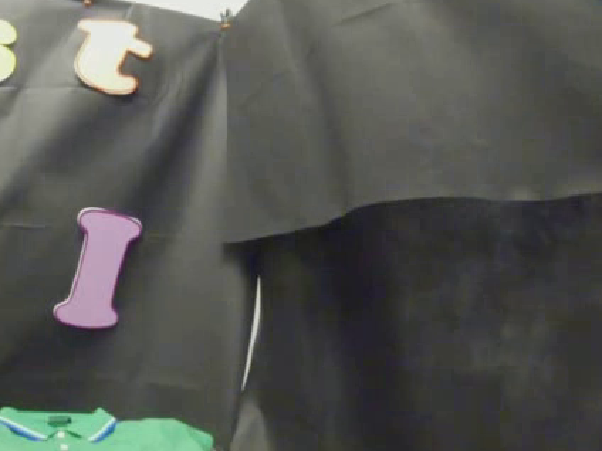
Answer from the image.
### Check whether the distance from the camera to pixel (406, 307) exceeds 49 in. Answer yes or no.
no

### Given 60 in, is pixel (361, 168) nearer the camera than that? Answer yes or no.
yes

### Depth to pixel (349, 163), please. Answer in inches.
29.9 in

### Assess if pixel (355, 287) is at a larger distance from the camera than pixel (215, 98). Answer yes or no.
no

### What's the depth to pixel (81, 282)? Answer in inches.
34.5 in

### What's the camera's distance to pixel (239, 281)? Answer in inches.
41.0 in

